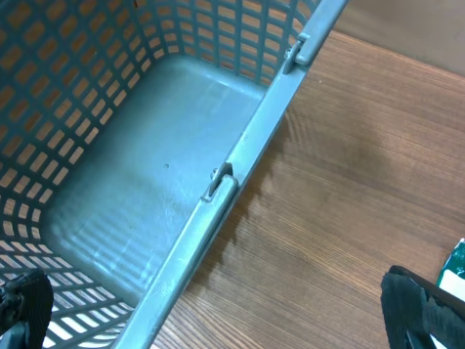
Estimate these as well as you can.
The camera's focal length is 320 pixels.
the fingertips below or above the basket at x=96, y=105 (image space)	Below.
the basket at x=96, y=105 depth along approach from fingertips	37.3 centimetres.
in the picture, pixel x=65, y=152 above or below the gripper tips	Above.
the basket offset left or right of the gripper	Left by 17.3 centimetres.
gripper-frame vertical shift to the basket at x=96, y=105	Down by 3.7 centimetres.
